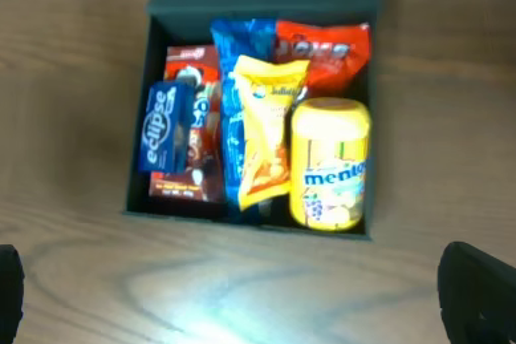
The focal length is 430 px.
(1) Q: lateral offset of the yellow packet at (268, 81) from the end effector's fingertips.
a) right: 0.032 m b) left: 0.032 m
Solution: a)
(2) What's the fingertip-to-target distance if the target is the bottle?
a) 0.236 m b) 0.065 m c) 0.124 m
Solution: a)
(3) fingertips to the yellow packet at (268, 81), forward component along the gripper's axis only?
a) 0.120 m b) 0.481 m c) 0.241 m
Solution: c)
